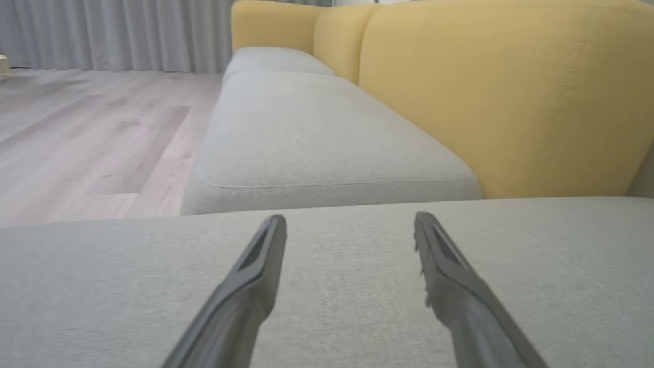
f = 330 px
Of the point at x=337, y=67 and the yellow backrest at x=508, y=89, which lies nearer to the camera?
The yellow backrest at x=508, y=89
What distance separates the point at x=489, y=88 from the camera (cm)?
67.3 centimetres
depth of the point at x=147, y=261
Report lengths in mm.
298 millimetres
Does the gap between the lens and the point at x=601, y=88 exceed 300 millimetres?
Yes
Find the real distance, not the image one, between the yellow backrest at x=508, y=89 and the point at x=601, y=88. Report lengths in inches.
6.0 inches
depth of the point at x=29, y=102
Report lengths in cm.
209.6 centimetres
